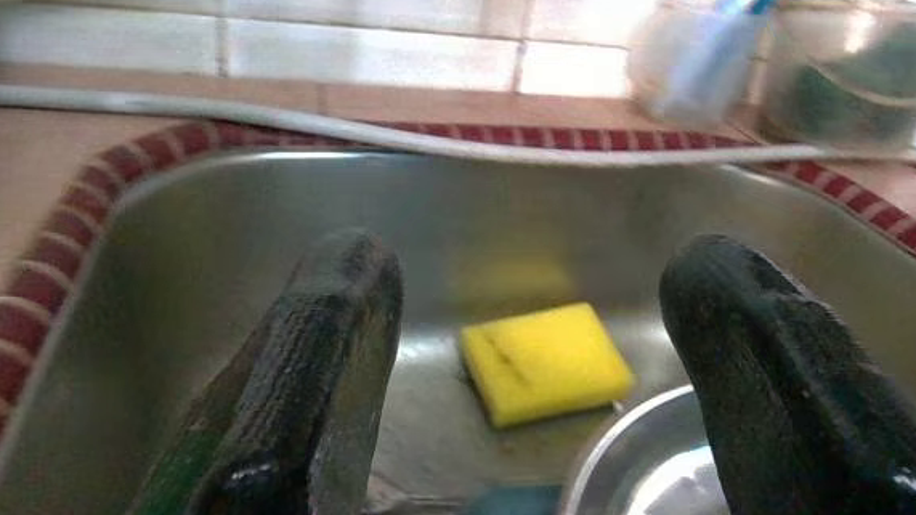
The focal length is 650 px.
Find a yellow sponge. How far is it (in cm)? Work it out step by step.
Pixel: (546, 363)
Edge pixels: (474, 379), (615, 348)
Apparent span = √((615 − 474)² + (379 − 348)²) = 144 px
Actual span ≈ 9.3 cm
Depth = focal length × actual span / apparent span = 650 × 9.3 / 144 = 42.0 cm
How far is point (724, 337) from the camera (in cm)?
8.5
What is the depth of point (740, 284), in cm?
8.7
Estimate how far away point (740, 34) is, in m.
0.400
